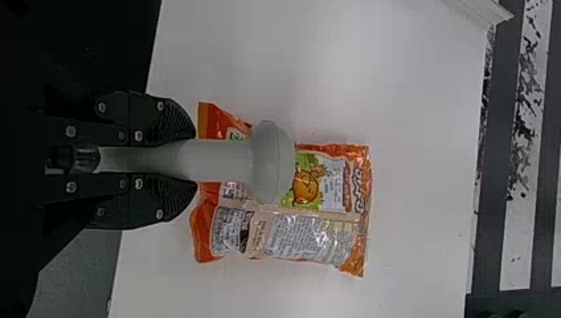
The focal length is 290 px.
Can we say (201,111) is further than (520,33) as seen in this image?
No

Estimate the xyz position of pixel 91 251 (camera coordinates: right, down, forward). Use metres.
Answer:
(-0.627, 0.303, 0.925)

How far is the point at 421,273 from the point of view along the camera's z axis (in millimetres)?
490

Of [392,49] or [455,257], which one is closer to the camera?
[392,49]

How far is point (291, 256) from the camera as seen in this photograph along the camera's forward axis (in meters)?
0.312

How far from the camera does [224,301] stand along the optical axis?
332 mm

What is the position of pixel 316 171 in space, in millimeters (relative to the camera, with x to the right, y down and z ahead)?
(35, 15, 317)

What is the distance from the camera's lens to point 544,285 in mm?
2220

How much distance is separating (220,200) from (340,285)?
240 mm

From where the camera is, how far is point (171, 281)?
0.303 metres

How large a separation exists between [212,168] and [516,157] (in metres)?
2.518

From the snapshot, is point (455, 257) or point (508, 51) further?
point (508, 51)

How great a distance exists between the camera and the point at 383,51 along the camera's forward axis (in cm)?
45.3

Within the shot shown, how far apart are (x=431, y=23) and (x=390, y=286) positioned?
1.501 feet

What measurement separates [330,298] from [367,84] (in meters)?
0.318

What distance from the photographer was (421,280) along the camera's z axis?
1.606 ft

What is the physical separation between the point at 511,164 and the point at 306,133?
7.445ft

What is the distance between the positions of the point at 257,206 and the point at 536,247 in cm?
277.8

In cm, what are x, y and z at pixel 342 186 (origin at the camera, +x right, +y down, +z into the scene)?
(6.6, 3.3, 33.6)

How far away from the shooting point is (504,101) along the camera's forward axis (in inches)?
78.13

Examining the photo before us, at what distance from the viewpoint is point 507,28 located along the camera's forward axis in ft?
6.553

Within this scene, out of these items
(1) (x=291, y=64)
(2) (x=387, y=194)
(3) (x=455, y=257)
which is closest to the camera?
(1) (x=291, y=64)

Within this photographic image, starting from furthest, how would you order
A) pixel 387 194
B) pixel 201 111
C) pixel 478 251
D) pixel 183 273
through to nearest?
pixel 478 251, pixel 387 194, pixel 183 273, pixel 201 111
